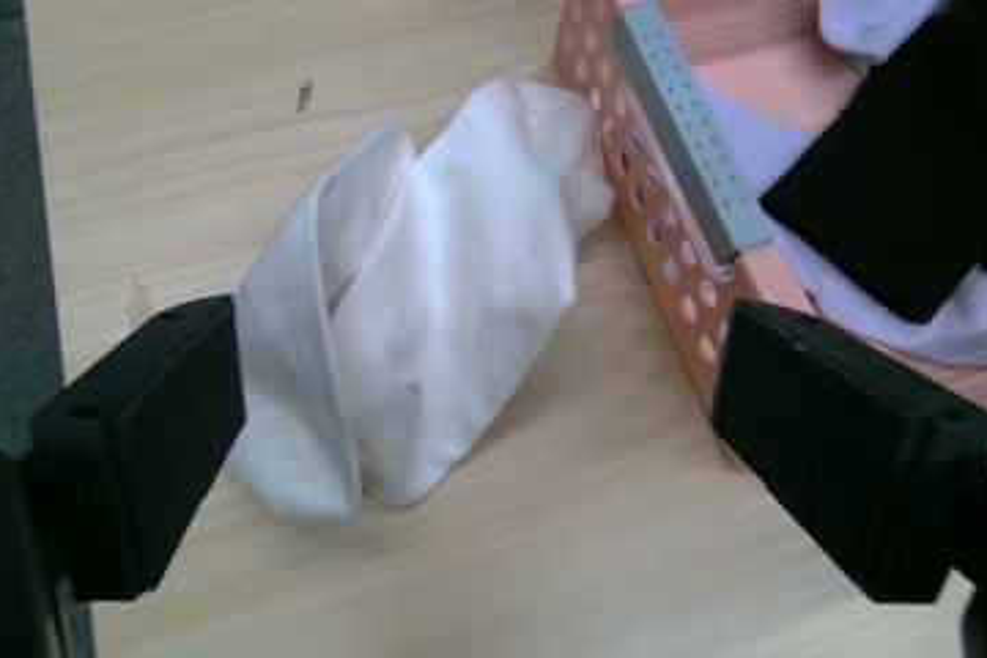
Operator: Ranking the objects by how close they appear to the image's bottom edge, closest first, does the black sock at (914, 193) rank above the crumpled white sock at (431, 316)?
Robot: No
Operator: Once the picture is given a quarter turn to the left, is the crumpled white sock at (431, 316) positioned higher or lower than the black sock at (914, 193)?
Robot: Lower
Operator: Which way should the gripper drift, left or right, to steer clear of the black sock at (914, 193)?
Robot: Left
